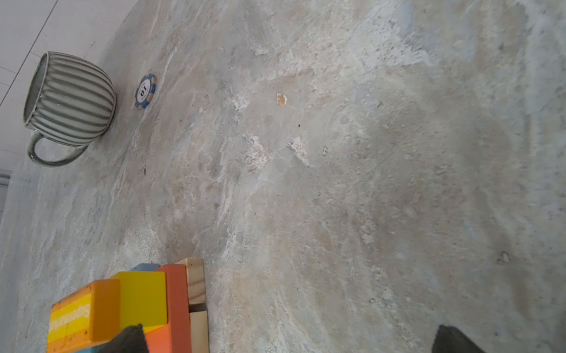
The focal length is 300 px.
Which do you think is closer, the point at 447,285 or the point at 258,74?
the point at 447,285

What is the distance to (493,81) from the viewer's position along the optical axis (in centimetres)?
12.7

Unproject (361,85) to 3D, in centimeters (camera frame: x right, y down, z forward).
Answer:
(4.5, -4.8, 16.8)

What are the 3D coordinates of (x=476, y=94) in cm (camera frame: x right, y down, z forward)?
(8.6, -3.4, 13.0)

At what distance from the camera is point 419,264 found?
0.13 meters

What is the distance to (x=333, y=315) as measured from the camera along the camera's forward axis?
15.0 cm

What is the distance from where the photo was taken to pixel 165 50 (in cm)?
33.9

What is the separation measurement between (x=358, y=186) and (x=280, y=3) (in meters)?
0.16

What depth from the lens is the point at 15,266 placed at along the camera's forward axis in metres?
0.52

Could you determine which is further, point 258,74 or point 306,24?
point 258,74

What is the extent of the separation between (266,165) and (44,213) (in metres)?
0.47

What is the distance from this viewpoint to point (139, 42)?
391 millimetres

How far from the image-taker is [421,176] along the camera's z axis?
138mm

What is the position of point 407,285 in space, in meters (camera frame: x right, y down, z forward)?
(0.055, 0.046, 0.132)

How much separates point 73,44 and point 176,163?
0.39 m

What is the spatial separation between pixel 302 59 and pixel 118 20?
417 millimetres

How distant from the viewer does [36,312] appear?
0.41m

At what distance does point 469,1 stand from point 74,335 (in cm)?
25.4

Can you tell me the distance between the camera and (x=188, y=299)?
201 millimetres

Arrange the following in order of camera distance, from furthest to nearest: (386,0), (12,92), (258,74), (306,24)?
(12,92), (258,74), (306,24), (386,0)

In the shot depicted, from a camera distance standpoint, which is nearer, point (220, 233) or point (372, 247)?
point (372, 247)

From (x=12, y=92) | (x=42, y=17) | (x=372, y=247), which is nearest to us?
(x=372, y=247)

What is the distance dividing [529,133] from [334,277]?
0.10 m
